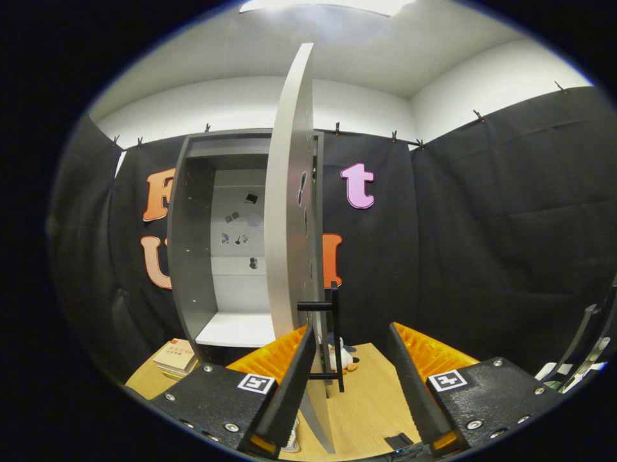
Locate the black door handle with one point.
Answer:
[336, 335]

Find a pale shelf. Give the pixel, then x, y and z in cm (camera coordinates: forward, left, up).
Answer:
[238,330], at (53.8, 22.2, -32.6)

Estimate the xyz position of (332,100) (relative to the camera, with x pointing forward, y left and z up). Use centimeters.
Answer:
(153.1, -13.8, 133.6)

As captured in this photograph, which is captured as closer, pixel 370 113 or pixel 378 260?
pixel 378 260

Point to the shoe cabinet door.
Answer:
(289,192)

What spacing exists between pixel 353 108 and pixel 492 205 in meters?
1.513

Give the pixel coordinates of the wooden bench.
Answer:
(366, 398)

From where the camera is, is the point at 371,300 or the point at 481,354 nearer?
the point at 481,354

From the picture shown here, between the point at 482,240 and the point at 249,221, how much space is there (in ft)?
3.270

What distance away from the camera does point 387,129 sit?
5.226ft

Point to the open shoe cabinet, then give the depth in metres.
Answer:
[193, 243], 0.566 metres

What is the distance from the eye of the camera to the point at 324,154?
1.093m

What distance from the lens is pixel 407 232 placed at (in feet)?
3.618

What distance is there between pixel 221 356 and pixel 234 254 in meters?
0.454

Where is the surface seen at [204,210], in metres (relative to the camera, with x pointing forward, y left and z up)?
(0.667, 0.366, 0.084)

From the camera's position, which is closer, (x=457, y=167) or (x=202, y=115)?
(x=457, y=167)

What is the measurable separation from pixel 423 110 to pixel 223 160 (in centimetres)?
197.4

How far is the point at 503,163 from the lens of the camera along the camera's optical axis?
22.58 inches

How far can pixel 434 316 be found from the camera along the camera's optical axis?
36.41 inches

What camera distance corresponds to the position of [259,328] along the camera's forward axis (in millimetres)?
564

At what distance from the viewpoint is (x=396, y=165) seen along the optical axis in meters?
1.155

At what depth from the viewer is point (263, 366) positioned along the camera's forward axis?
0.295 feet
